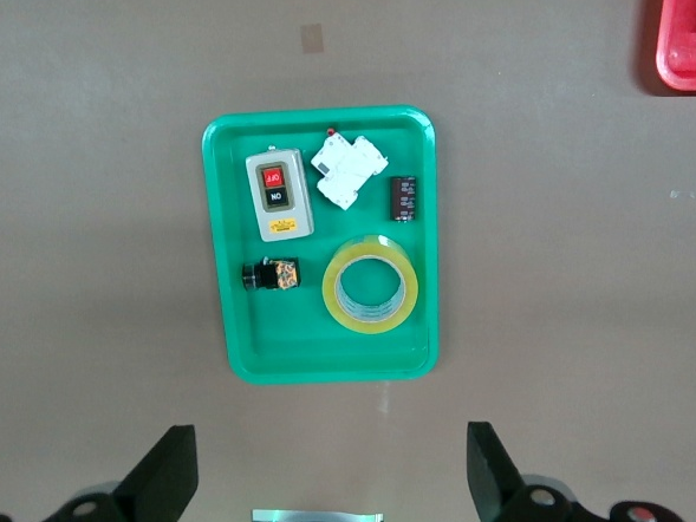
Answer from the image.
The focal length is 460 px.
can see the green tray ... Yes
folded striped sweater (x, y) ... Folded striped sweater not found
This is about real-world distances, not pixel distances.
point (x=329, y=59) → point (x=404, y=377) length ... 39 centimeters
